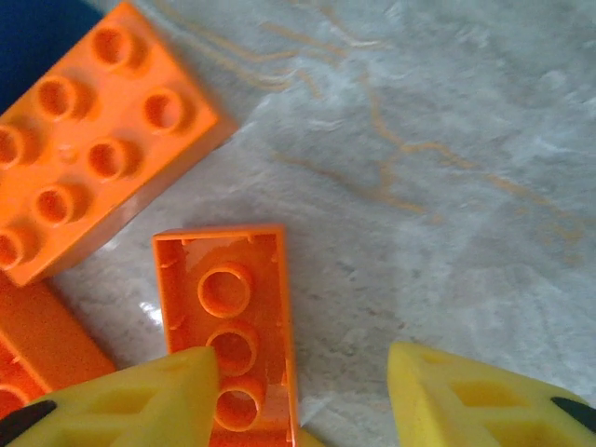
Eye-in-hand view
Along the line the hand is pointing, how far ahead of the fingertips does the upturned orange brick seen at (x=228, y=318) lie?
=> 0.9 centimeters
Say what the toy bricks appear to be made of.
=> They appear to be made of plastic.
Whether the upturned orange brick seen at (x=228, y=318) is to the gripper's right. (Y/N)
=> N
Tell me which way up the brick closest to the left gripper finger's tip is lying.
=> It is upside down, with its hollow underside facing up.
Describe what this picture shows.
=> Several orange toy bricks lie on a grey marbled surface with orange-brown veins, with two yellow gripper fingers at the bottom and part of something dark blue in the top left corner.
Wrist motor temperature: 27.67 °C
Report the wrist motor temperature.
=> The wrist motor temperature is 27.67 °C.
